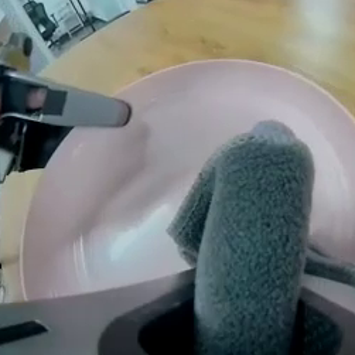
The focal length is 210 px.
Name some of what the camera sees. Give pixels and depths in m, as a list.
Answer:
- gray cloth (253, 214): 0.064 m

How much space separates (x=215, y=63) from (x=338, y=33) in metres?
0.19

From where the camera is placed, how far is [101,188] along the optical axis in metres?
0.19

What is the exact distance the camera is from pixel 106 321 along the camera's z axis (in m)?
0.06

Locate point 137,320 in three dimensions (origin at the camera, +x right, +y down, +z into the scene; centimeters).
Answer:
(-1.4, 4.3, 6.2)

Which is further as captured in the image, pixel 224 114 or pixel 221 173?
pixel 224 114

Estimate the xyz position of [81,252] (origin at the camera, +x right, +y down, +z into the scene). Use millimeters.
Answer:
(-81, 60, 176)

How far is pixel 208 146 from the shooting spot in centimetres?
17.4

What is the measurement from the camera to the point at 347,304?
0.05 metres

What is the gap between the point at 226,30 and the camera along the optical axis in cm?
27.0

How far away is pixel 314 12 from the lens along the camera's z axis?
231 mm

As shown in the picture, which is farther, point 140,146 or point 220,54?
point 220,54

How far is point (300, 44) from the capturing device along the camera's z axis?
0.654 ft

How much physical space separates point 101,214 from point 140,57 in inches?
9.68

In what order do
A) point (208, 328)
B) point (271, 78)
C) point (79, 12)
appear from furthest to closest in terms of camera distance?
point (79, 12), point (271, 78), point (208, 328)

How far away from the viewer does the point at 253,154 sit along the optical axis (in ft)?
0.22

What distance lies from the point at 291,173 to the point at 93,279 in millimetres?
166

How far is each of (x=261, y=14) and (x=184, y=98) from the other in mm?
232
